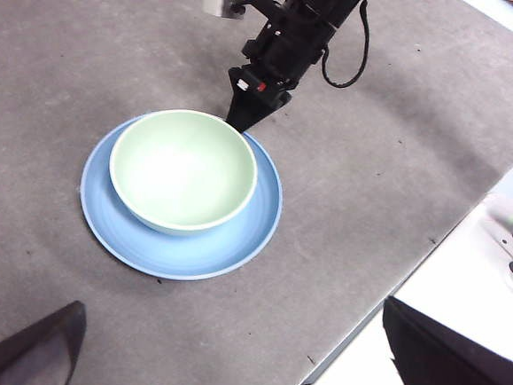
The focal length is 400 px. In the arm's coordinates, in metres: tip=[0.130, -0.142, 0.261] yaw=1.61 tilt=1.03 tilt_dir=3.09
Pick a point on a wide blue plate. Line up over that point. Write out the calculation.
Wide blue plate: pixel (212, 253)
Where the gripper would land: below the image
Offset right in the image: about 0.009 m
Offset up in the image: about 0.165 m
Image right, in the arm's axes = (cos(yaw), sin(yaw)) = (cos(1.61), sin(1.61)) = (-0.039, 0.999)
Image up, in the arm's axes = (-sin(yaw), cos(yaw)) = (-0.999, -0.039)
Move = offset right * image right + offset up * image up = 0.009 * (-0.039, 0.999) + 0.165 * (-0.999, -0.039) = (-0.165, 0.003) m
Goal = tip + move = (0.130, -0.142) + (-0.165, 0.003) = (-0.035, -0.139) m
Distance to move = sqrt((-0.165)^2 + 0.003^2) = 0.165 m
Lined up before moving (within 0.02 m)? 0.165 >= 0.02, so no
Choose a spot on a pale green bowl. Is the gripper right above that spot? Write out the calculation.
Pale green bowl: pixel (183, 168)
Where the gripper would land: below the image
Offset right in the image: about -0.027 m
Offset up in the image: about 0.262 m
Image right, in the arm's axes = (cos(yaw), sin(yaw)) = (cos(1.61), sin(1.61)) = (-0.039, 0.999)
Image up, in the arm's axes = (-sin(yaw), cos(yaw)) = (-0.999, -0.039)
Move = offset right * image right + offset up * image up = -0.027 * (-0.039, 0.999) + 0.262 * (-0.999, -0.039) = (-0.261, -0.037) m
Goal = tip + move = (0.130, -0.142) + (-0.261, -0.037) = (-0.131, -0.179) m
Distance to move = sqrt((-0.261)^2 + (-0.037)^2) = 0.264 m
Lined up (within 0.02 m)? 0.264 >= 0.02, so no
